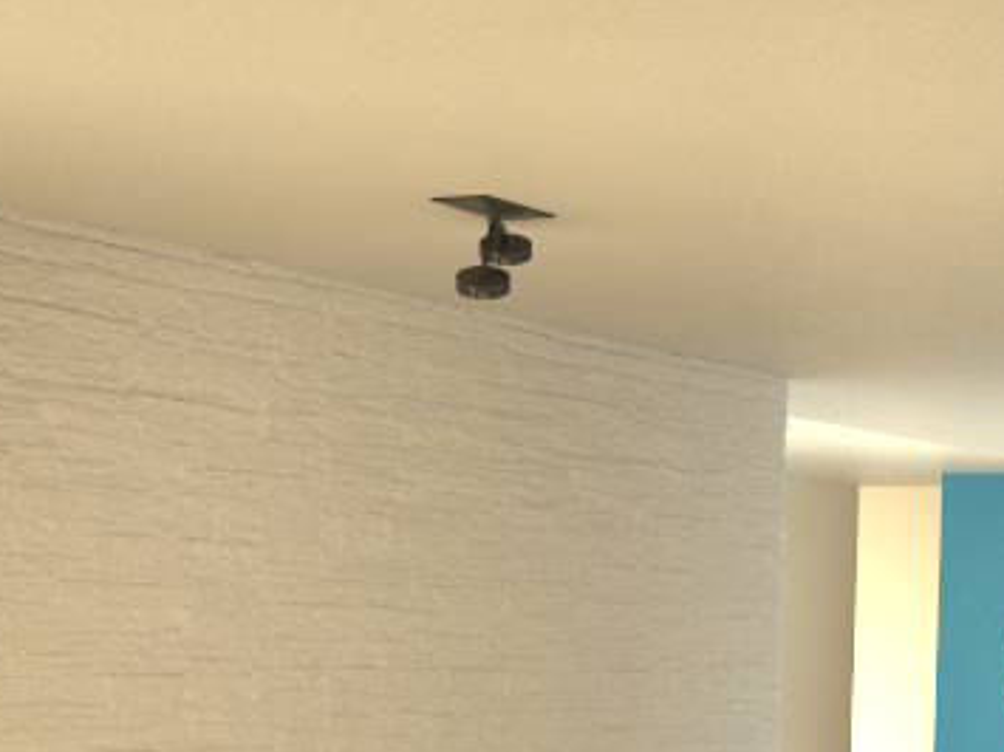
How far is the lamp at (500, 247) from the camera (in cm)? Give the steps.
Opposite edges: (459, 294), (553, 216)
Real size ≈ 18.9 cm
Apparent size = √((553 − 459)² + (294 − 216)²) = 122 px
Focal length ≈ 2510 px
Depth = focal length × real size ÷ apparent size = 2510 × 18.9 ÷ 122 = 388.8 cm
